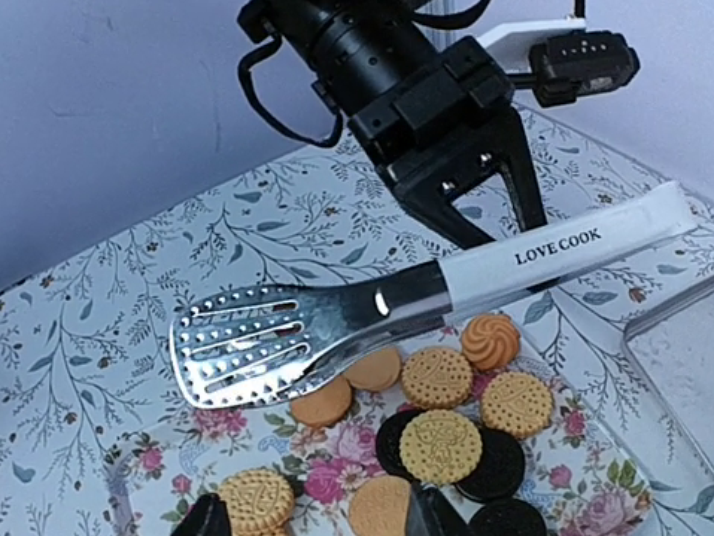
Operator: How much distance separates the camera from point (131, 134)? In centimeters, please. Round it. Number only.
Robot: 53
Operator: Given 40 cm, is point (79, 161) nearer the camera than that?
Robot: No.
Operator: Tell me the distance from the viewpoint to point (443, 64). In centimeters, please. Round it. Number only.
Robot: 19
Operator: Estimate, in the real 3D scene, the distance from point (131, 134) to point (403, 395). In centimeters, please. Round it. Number only.
Robot: 42
Operator: Which has the lower depth value, point (403, 395) or point (331, 151)?
Robot: point (403, 395)
Operator: Of the two, point (76, 401) and point (35, 198), which one is farther back?
Robot: point (35, 198)
Operator: Measure point (331, 151) to point (79, 161), straight line. In centimeters, please. Round it. Number only.
Robot: 29
